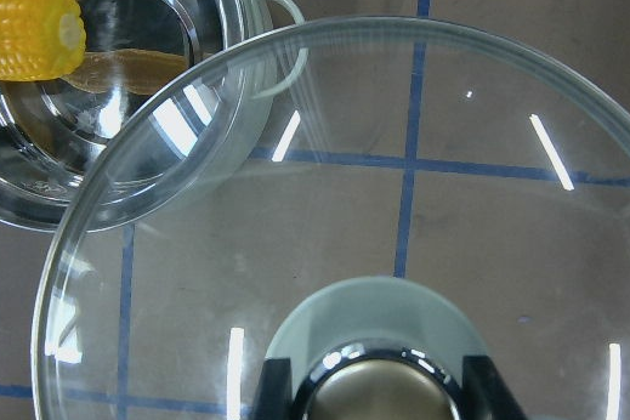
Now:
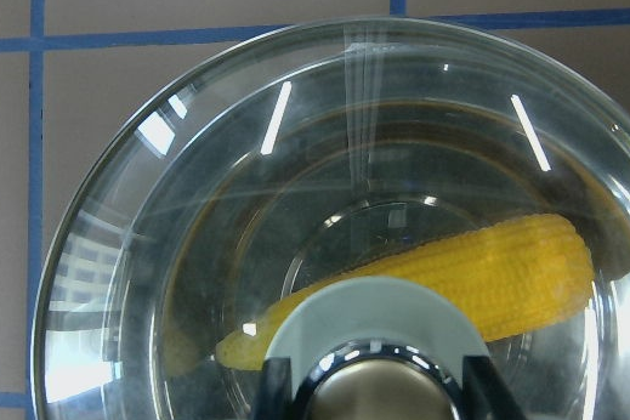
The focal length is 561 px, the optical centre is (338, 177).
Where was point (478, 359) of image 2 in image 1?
on the gripper
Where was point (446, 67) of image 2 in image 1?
out of view
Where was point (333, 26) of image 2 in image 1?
out of view
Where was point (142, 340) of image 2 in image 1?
out of view
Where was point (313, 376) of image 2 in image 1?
moved
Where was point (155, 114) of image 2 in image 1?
out of view
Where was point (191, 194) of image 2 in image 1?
out of view
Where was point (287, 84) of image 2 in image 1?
out of view
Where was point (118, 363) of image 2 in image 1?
out of view
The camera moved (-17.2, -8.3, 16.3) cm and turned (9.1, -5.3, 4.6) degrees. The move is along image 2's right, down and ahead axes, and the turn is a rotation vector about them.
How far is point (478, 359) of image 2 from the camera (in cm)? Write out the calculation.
In image 1: it moves with the camera, so can't triangulate
Depth by eye: about 15.2 cm
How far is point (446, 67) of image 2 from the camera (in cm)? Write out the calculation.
In image 1: out of view, so can't triangulate
Depth by eye: about 21.7 cm
